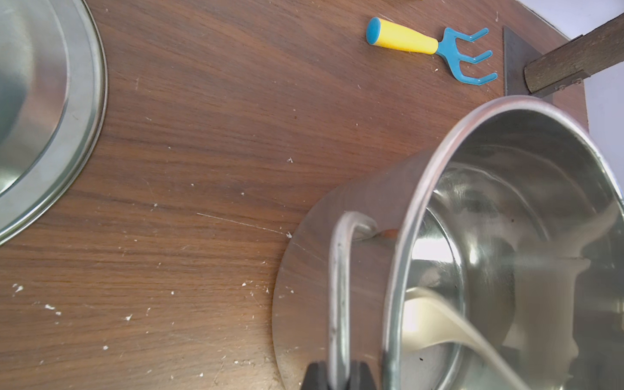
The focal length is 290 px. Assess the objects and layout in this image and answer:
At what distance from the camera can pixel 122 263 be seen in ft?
0.74

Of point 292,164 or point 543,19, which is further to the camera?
point 543,19

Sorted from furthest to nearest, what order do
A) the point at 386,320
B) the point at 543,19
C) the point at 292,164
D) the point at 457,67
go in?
the point at 543,19 → the point at 457,67 → the point at 292,164 → the point at 386,320

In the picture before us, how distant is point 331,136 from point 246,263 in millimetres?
149

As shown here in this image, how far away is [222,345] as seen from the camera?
0.791ft

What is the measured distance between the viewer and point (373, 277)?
12.0cm

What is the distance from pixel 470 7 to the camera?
1.477ft

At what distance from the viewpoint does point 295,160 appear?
291 millimetres

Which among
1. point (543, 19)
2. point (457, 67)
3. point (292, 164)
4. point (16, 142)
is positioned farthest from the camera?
point (543, 19)

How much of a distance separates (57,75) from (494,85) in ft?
1.74

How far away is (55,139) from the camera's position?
21.8cm

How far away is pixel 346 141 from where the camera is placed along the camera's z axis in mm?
317

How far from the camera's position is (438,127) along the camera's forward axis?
1.238 ft

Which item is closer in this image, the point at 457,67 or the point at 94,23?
the point at 94,23

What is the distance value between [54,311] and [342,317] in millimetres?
218

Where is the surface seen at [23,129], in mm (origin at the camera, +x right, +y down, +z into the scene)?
(-191, -41, 211)

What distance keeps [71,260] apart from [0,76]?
0.399ft

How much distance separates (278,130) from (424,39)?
0.23m

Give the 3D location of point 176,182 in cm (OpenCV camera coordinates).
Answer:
(-11.0, -0.9, 24.8)

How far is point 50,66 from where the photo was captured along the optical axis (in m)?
0.22

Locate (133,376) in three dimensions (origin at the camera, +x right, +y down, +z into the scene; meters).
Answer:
(-0.127, 0.121, 0.215)

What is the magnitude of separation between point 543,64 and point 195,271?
22.63 inches

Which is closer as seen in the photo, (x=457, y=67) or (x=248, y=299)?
(x=248, y=299)
